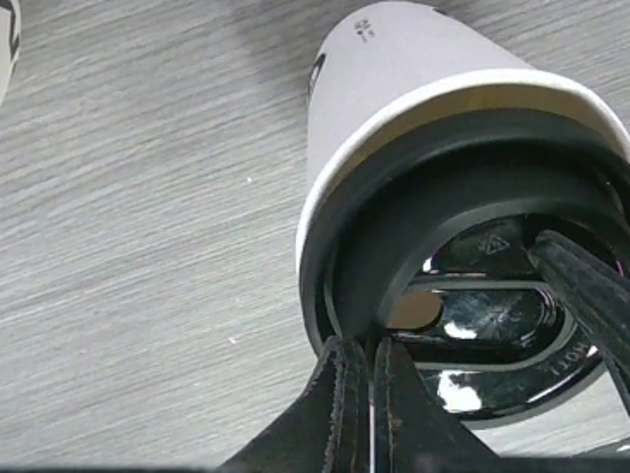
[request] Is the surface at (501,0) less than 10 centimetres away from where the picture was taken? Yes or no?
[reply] no
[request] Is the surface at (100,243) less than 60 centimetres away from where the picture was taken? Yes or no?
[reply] yes
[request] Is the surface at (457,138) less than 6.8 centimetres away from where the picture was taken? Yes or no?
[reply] no
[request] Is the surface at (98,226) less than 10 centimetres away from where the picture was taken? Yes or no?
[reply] no
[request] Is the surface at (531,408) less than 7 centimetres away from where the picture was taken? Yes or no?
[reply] no
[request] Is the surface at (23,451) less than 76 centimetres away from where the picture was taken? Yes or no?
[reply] yes
